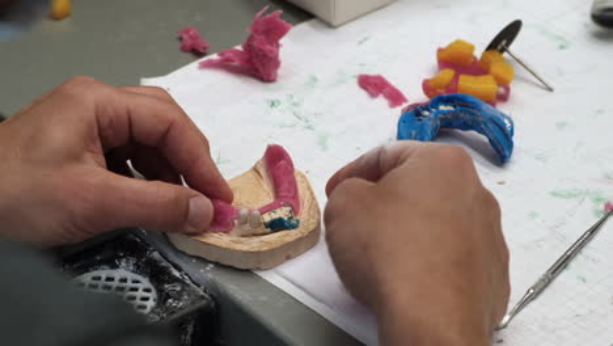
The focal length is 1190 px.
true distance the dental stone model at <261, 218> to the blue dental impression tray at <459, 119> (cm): 14.4
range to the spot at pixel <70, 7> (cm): 81.8
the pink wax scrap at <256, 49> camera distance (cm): 74.2
